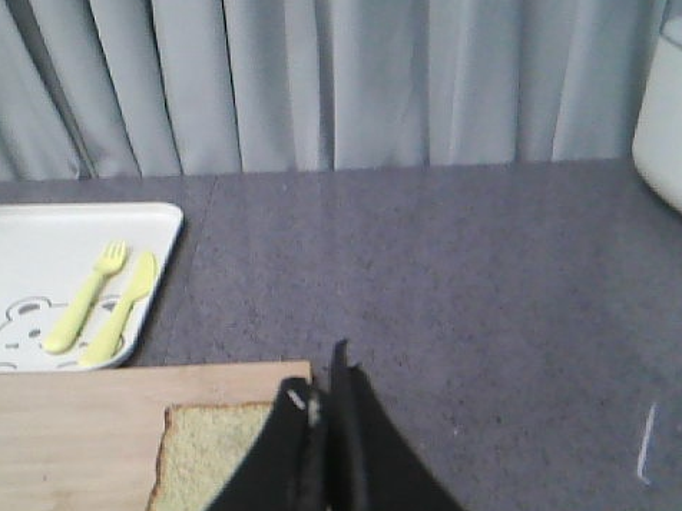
The photo places the slice @ <209, 467> at a depth of 40.5 cm.
In this image, the depth of the spot at <185, 450> is roughly 41.6 cm.
Measured in 3D, the distance from the spot at <131, 231> to the slice @ <209, 467> is 35.5 cm.
Out of the spot at <394, 487> and the spot at <131, 451>, closest to the camera is the spot at <394, 487>.
From the camera's viewpoint, the closer of the spot at <247, 6> and the spot at <186, 288> is the spot at <186, 288>.
The distance from the camera to the spot at <184, 126> is 79.7 cm.
